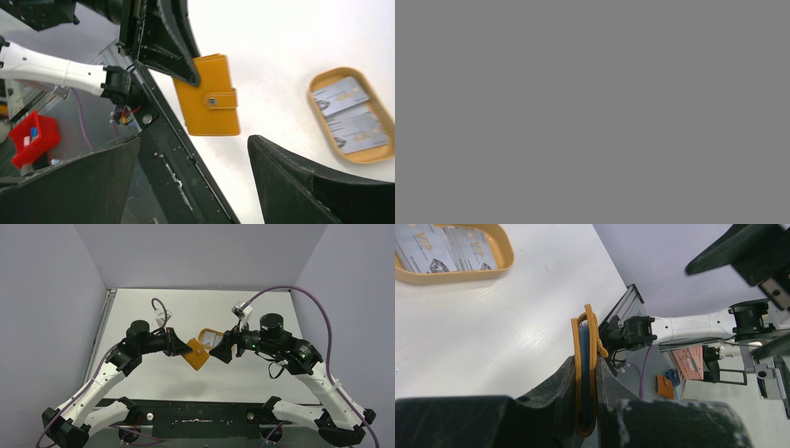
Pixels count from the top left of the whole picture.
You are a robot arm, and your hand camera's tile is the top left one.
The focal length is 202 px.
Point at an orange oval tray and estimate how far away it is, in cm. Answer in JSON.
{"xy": [316, 81], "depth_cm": 43.3}
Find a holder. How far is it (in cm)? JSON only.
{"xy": [209, 100], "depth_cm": 24.6}
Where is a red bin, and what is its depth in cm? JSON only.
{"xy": [35, 138], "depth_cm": 70.0}
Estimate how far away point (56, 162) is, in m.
0.667
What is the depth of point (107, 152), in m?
0.098
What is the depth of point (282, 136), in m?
0.449
